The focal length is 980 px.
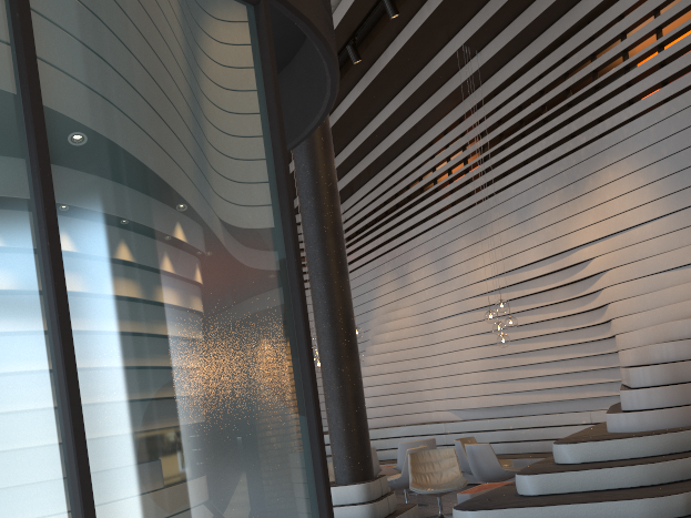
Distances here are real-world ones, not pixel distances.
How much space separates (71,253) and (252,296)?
429 millimetres

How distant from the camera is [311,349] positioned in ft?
7.11

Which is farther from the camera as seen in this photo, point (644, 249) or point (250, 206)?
point (644, 249)

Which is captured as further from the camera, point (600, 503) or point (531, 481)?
point (531, 481)

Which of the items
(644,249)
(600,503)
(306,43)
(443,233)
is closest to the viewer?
(306,43)

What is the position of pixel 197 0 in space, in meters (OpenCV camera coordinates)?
(-0.30, -0.52, 2.10)

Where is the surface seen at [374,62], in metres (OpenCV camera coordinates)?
(0.39, -2.63, 13.79)

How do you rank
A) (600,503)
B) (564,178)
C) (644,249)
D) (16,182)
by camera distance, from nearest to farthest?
(16,182) → (600,503) → (644,249) → (564,178)

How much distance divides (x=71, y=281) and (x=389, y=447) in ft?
47.3

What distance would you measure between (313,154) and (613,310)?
3.91 metres

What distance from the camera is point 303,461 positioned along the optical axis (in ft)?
6.89

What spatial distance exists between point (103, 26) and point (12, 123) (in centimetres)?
28

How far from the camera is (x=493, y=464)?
11182 mm

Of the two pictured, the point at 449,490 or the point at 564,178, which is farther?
the point at 564,178

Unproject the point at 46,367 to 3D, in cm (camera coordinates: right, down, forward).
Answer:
(-52, 19, 168)

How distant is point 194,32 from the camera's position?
2075 mm

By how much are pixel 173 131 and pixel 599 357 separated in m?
11.0

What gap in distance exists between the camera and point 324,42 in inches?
108

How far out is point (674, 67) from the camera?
957 centimetres

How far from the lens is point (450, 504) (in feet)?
39.2

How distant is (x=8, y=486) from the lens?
1600 millimetres

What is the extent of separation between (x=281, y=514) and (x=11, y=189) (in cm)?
83

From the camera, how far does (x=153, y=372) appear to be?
182 cm
